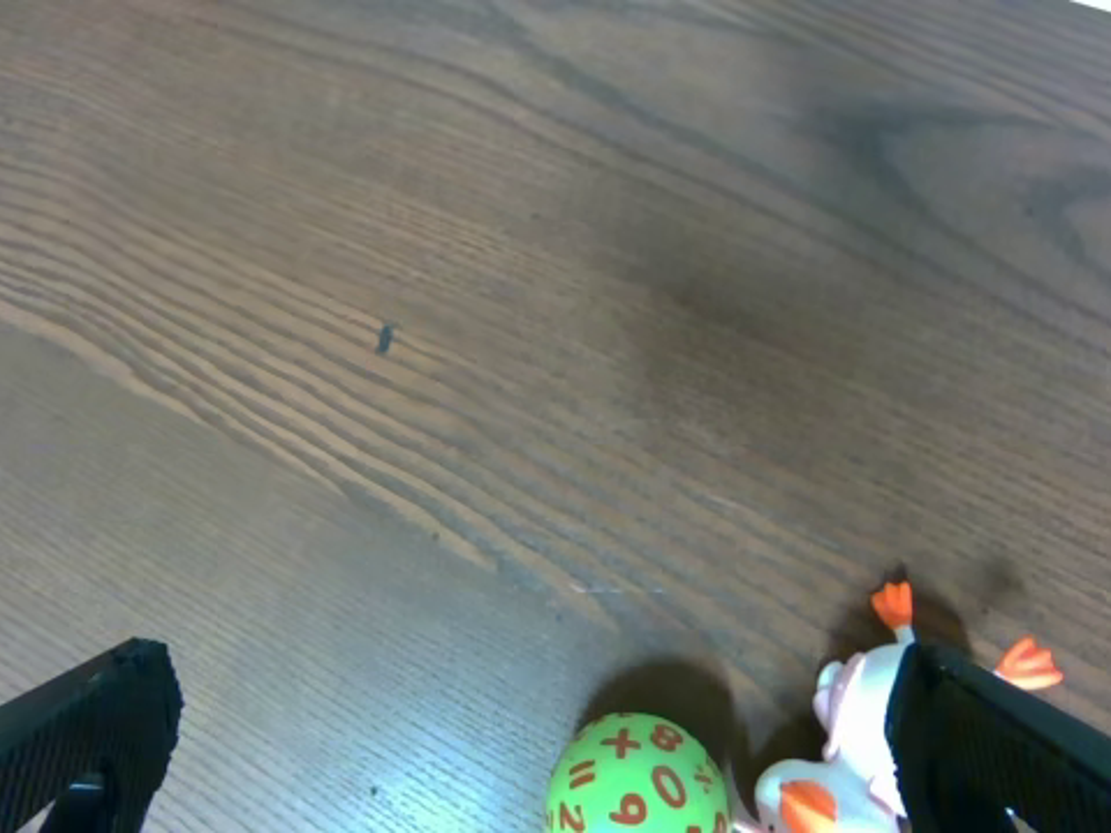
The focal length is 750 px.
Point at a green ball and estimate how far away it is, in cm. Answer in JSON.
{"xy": [635, 783], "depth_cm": 25.1}
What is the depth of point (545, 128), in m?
0.369
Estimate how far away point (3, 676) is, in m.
0.346
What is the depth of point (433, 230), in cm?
36.6
